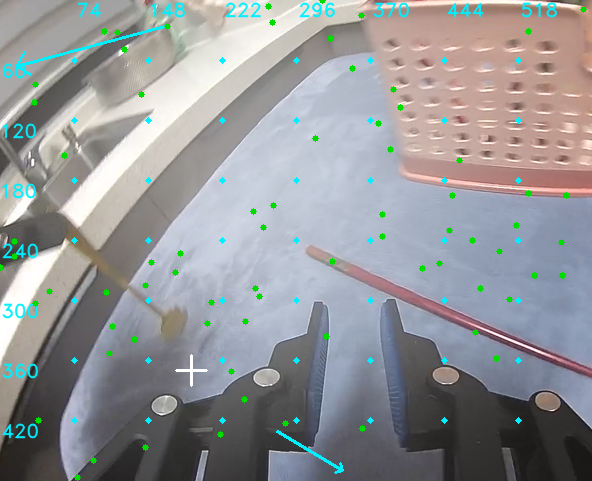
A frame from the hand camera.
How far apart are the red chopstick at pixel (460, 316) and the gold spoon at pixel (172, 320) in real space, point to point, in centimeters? 22
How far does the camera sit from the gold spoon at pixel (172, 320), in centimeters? 27
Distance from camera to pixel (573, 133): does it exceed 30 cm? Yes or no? no
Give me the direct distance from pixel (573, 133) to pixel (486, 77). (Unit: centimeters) 7
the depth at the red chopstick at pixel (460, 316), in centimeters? 18
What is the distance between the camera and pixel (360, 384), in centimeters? 18
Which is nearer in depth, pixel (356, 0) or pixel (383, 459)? pixel (383, 459)
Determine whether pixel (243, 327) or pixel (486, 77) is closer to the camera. pixel (486, 77)
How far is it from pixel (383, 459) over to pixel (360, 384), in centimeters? 5
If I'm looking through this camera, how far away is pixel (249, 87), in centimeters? 50
